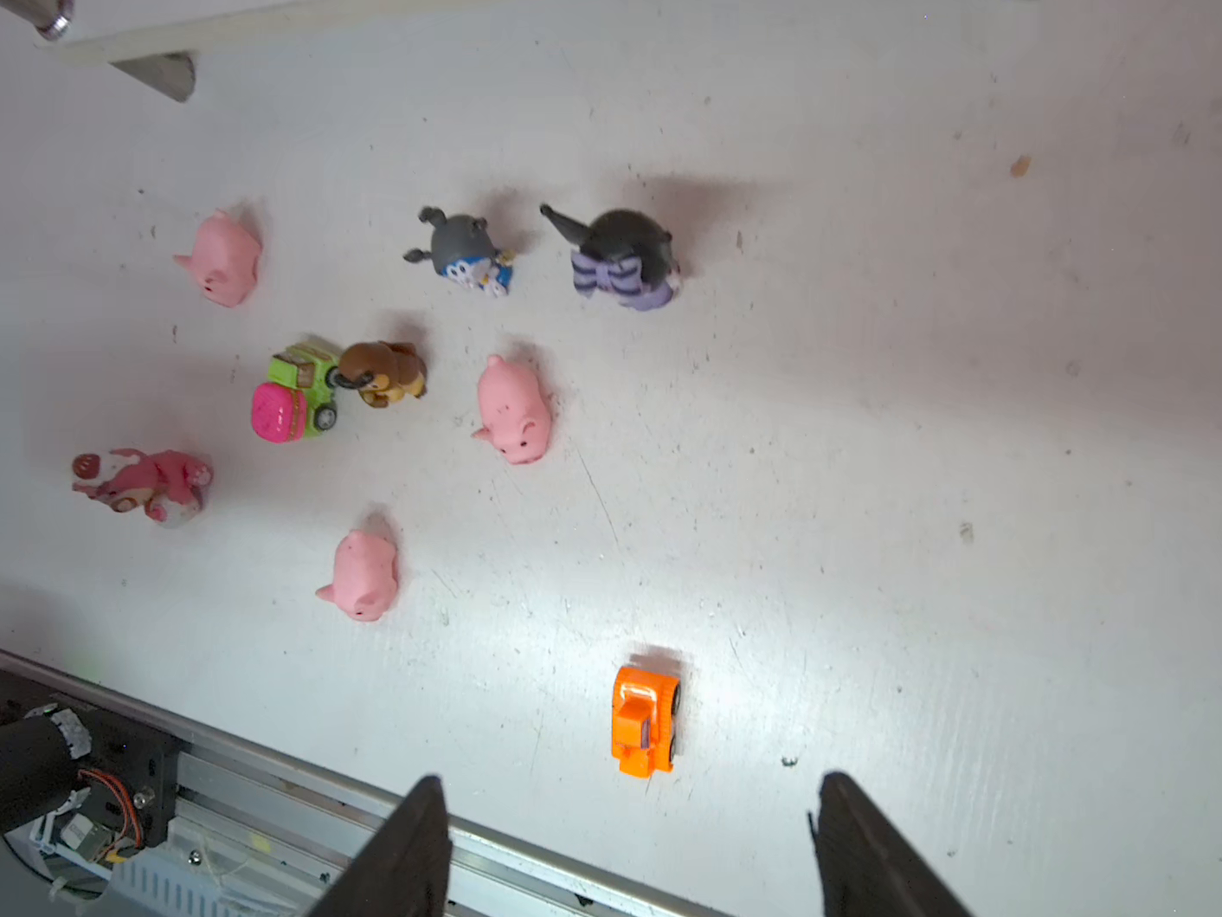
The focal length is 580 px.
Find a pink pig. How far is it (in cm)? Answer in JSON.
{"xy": [509, 388], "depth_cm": 28.1}
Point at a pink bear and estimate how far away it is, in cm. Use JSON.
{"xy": [128, 479], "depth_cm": 33.4}
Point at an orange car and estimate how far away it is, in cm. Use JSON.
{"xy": [647, 695], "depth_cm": 27.2}
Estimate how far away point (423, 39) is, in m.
0.316
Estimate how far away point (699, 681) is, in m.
0.282
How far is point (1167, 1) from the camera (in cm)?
21.8
